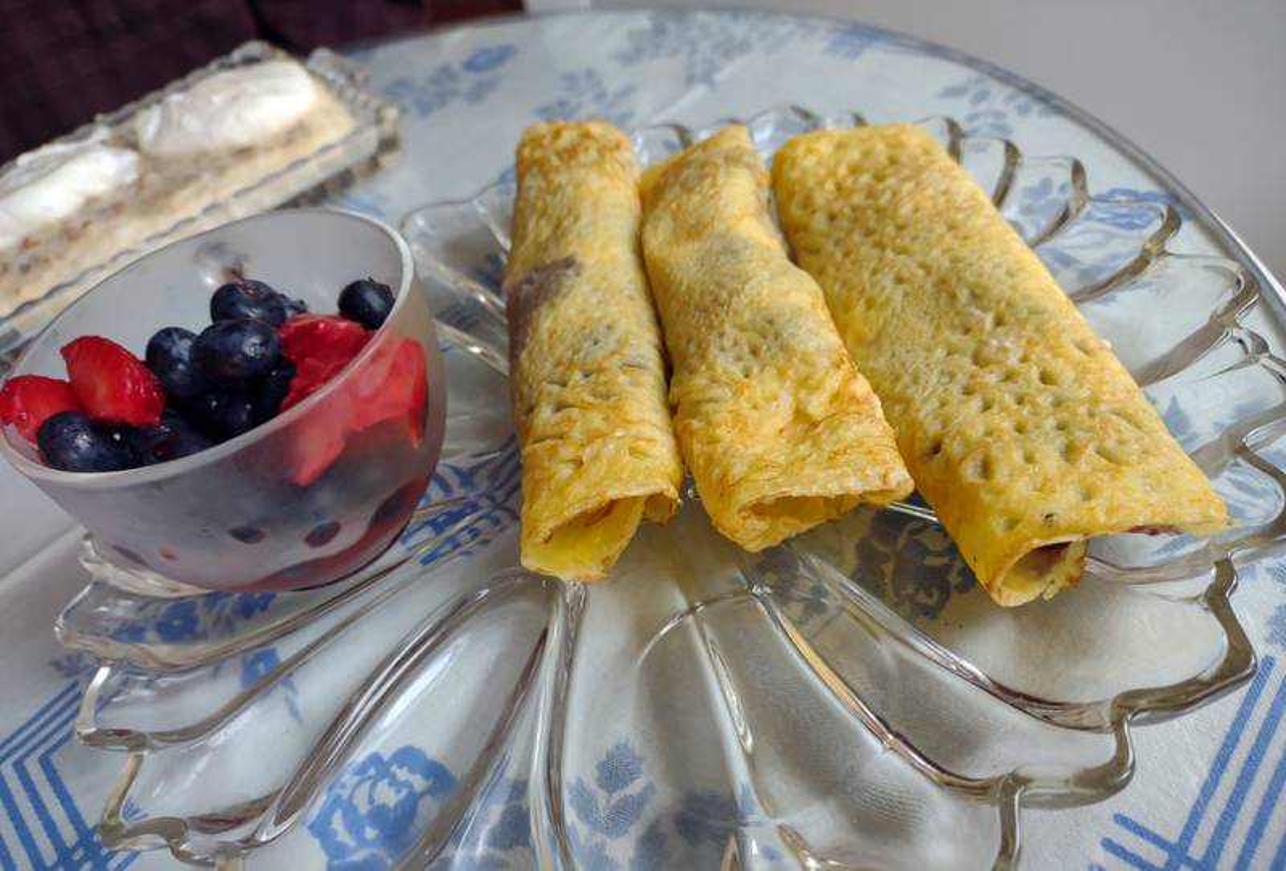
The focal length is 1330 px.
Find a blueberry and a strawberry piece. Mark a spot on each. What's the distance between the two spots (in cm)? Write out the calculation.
Blueberry: pixel (81, 444), depth ≈ 29.8 cm
Strawberry piece: pixel (113, 383), depth ≈ 30.2 cm
Offset across the image ≈ 1.5 cm
Depth offset = 30.2 - 29.8 = 0.4 cm
Straight-line distance = √(offset across the image² + depth offset²) = √(1.5² + 0.4²) = 1.6 cm
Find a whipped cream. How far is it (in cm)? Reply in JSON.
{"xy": [227, 110], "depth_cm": 48.7}
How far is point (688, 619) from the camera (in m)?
0.302
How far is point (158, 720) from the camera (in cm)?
30.5
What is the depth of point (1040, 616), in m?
0.284
